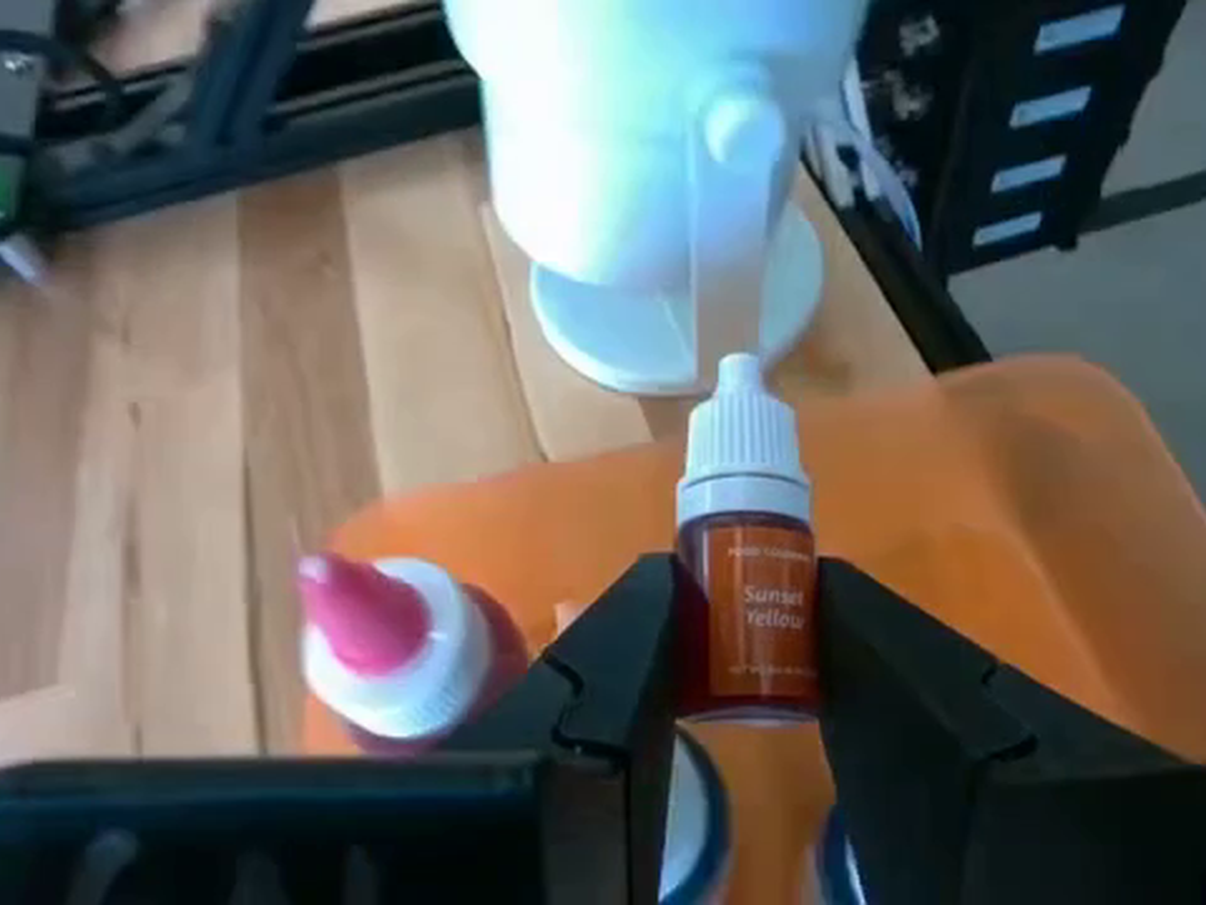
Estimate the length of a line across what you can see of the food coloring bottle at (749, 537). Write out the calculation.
True span ≈ 1.8 cm
Endpoints: (677, 537), (815, 537)
Span in pixels = 815 - 677 = 138 px
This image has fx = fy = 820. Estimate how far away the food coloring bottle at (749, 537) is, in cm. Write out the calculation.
Depth = focal length · true span / span in pixels = 820 · 1.8 / 138 = 10.7 cm
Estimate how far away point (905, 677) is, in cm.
7.4
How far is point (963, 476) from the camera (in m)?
0.23
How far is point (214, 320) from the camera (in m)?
0.30
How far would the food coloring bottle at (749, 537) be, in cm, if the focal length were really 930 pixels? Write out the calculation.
Depth = focal length · true span / span in pixels = 930 · 1.8 / 138 = 12.1 cm
